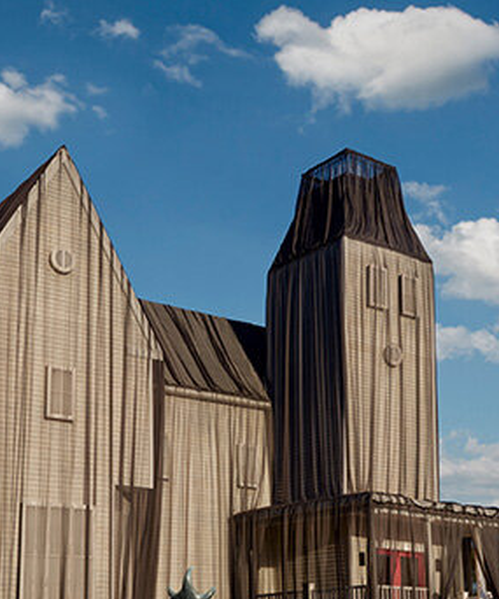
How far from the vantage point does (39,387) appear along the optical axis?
2073 centimetres

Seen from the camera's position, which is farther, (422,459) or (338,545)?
(422,459)

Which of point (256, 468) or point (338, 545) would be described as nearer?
point (338, 545)

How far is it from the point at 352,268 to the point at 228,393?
435cm

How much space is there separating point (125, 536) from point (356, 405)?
273 inches

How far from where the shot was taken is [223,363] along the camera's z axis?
87.7 feet

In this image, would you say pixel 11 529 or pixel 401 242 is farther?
pixel 401 242

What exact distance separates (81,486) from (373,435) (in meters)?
7.90

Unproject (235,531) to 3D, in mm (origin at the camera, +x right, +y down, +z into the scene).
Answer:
(-326, 5391, 24180)

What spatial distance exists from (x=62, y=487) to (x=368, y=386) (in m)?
8.49

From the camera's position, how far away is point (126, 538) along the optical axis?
21.1 metres

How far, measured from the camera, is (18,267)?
21119mm

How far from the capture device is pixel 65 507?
2033 centimetres

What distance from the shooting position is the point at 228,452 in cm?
2504

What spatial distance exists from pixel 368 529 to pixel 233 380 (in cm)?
705

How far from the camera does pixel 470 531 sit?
22419 millimetres

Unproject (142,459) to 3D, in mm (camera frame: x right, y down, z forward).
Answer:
(-2230, 3350, 21653)

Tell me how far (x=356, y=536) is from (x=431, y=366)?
18.7 feet

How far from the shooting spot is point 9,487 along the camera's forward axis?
19.7 m

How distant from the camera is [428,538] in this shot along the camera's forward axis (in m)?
21.2

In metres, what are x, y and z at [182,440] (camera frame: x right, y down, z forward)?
(-1.54, 3.26, 24.03)
